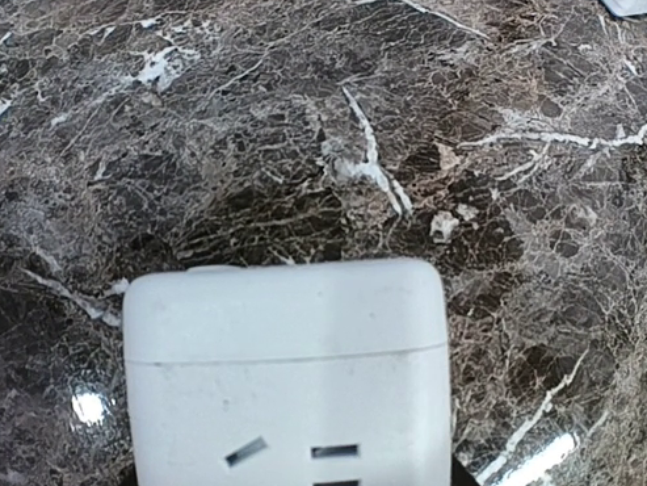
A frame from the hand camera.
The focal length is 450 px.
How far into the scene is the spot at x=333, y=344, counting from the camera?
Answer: 6.7 centimetres.
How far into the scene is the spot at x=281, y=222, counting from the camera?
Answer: 19.1 centimetres.
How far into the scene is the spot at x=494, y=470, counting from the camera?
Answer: 17.2 centimetres.
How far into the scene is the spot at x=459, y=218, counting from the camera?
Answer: 20.5 centimetres.
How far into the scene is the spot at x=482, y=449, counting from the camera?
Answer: 17.5 centimetres.
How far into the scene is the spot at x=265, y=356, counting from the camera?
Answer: 6.6 centimetres.
